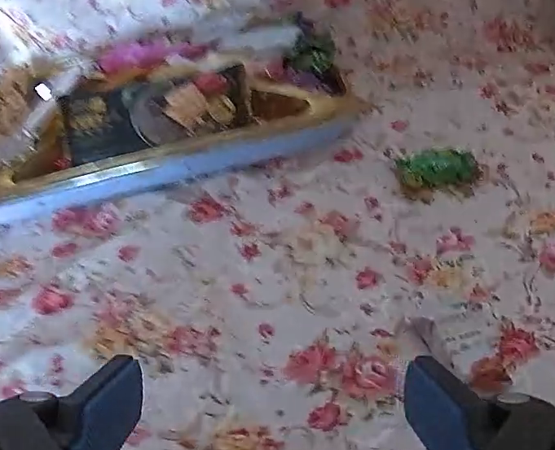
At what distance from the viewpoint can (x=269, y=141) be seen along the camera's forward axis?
1.394ft

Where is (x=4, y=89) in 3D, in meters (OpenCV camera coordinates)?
(-0.231, -0.115, 0.470)

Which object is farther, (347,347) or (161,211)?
(161,211)

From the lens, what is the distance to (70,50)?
553mm

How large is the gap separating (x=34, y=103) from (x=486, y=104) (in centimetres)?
38.4

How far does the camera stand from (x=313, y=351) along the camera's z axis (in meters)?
0.315

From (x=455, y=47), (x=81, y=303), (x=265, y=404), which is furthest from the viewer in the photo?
(x=455, y=47)

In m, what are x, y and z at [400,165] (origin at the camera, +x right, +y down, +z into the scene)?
(0.085, -0.041, 0.413)

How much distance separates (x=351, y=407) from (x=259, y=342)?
6.5 cm

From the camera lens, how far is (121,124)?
0.420 meters

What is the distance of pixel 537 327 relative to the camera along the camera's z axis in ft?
1.000

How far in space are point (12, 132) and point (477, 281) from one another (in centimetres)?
34.9

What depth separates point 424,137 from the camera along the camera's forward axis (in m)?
0.445

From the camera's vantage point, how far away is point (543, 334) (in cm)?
30.1

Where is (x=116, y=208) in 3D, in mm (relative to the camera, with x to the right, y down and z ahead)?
(-116, -12, 428)

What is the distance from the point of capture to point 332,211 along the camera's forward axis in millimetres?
398

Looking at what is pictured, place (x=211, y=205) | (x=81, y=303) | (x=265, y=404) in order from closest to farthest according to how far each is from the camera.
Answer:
(x=265, y=404) < (x=81, y=303) < (x=211, y=205)

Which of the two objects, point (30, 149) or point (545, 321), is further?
point (30, 149)

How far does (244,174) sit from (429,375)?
1.066ft

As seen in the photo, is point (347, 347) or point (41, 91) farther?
point (41, 91)

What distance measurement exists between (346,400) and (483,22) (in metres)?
0.445

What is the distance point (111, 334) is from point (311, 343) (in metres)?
0.116

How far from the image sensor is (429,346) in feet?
0.991
